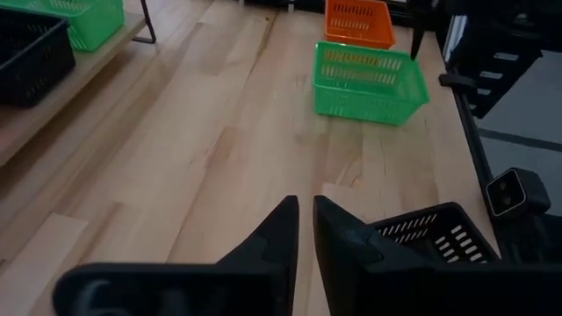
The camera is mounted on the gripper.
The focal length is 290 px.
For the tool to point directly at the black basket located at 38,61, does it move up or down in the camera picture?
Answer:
up
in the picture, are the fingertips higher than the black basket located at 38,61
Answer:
no
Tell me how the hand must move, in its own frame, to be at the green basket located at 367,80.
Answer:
0.126 metres right; 0.022 metres up; 0.383 metres forward
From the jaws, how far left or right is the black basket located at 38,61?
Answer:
0.278 metres left
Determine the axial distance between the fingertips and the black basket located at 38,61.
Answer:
0.228 metres
